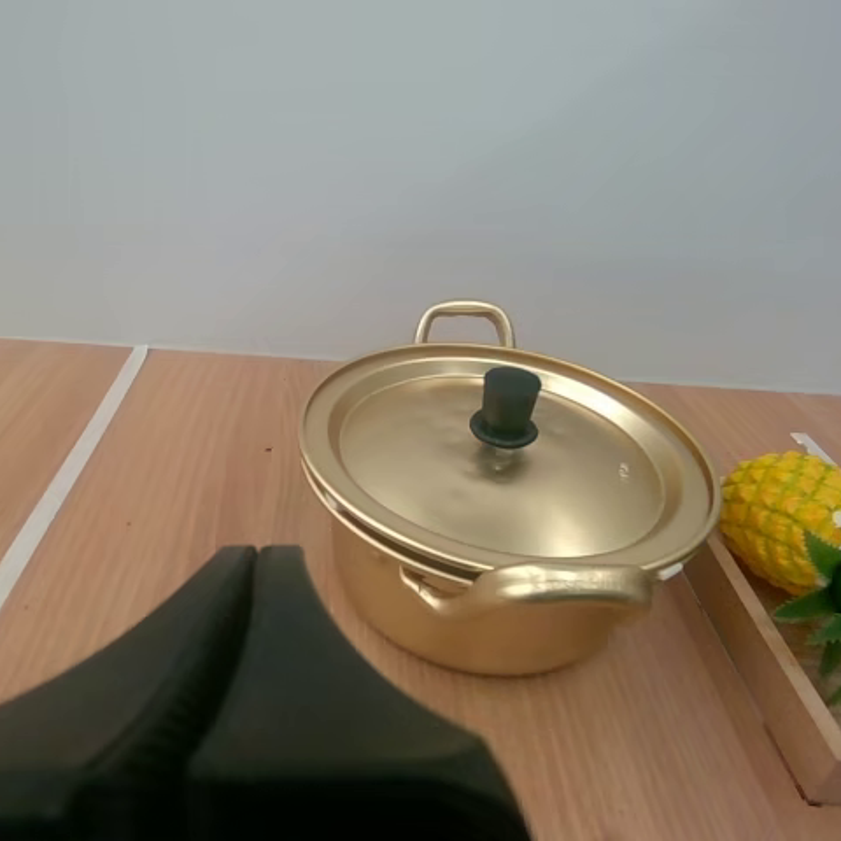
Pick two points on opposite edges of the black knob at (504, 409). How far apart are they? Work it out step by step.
Physical span ~ 3.4 cm
Opposite edges: (502, 447), (508, 366)
Apparent span = sqrt((508 - 502)**2 + (447 - 366)**2) = 81 px
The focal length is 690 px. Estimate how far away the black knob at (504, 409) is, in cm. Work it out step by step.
Depth = focal length * physical span / apparent span = 690 * 3.4 / 81 = 29.0 cm
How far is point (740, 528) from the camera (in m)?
0.304
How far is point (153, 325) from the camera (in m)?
0.492
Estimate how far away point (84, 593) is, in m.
0.298
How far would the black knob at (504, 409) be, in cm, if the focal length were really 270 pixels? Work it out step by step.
Depth = focal length * physical span / apparent span = 270 * 3.4 / 81 = 11.3 cm
